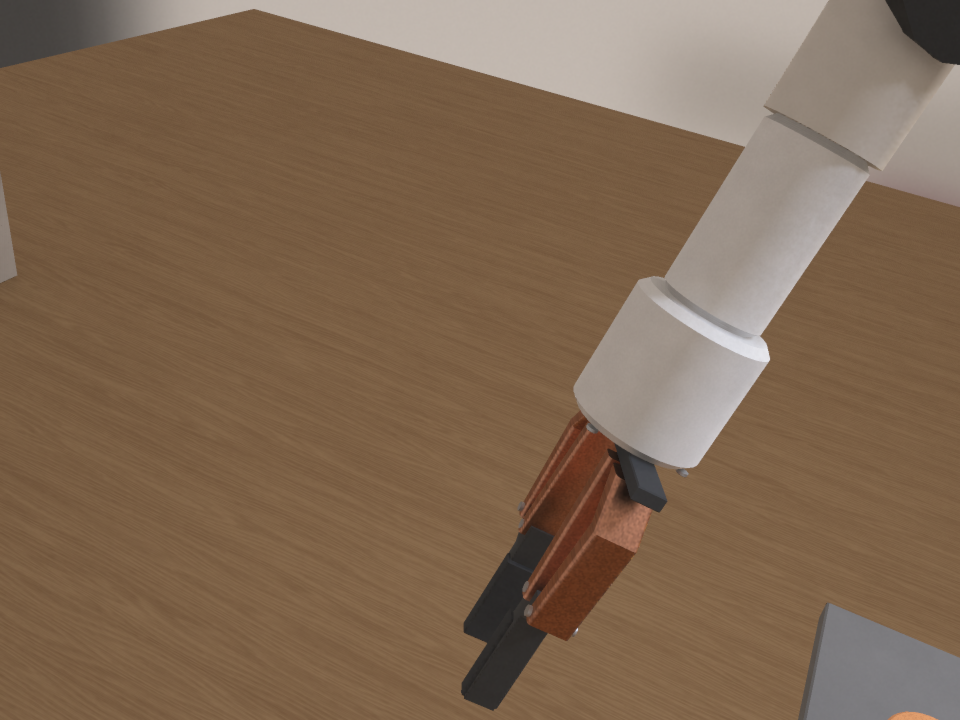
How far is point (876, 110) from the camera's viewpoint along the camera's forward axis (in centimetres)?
29.2

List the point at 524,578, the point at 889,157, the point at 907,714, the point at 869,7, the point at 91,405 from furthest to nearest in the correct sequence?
1. the point at 91,405
2. the point at 907,714
3. the point at 524,578
4. the point at 889,157
5. the point at 869,7

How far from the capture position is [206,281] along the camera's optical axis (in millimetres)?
3056

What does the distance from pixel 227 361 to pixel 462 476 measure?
818 millimetres

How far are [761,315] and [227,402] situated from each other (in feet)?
7.735

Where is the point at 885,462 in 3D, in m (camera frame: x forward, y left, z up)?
(2.729, -1.221, -0.309)

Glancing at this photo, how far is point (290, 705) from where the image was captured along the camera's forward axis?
1.779 meters

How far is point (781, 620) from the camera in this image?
7.028ft

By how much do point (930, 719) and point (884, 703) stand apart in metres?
0.156

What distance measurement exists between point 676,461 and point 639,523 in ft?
0.091

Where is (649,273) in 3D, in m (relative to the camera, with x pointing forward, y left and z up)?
(3.565, -0.666, 0.340)

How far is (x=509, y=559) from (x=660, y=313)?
0.143m

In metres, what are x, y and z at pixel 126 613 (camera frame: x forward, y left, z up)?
(1.905, 0.743, -0.532)

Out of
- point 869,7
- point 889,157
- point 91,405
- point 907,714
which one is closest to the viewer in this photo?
point 869,7

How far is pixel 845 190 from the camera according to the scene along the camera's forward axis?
306 mm

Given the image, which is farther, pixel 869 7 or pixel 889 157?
pixel 889 157

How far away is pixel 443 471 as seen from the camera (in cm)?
241.8

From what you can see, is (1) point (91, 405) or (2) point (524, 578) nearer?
(2) point (524, 578)

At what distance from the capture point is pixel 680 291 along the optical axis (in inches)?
12.87

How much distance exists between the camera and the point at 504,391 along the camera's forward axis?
2.763 m

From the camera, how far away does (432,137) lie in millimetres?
4481

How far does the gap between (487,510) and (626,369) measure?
2.023m

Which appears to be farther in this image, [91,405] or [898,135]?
[91,405]
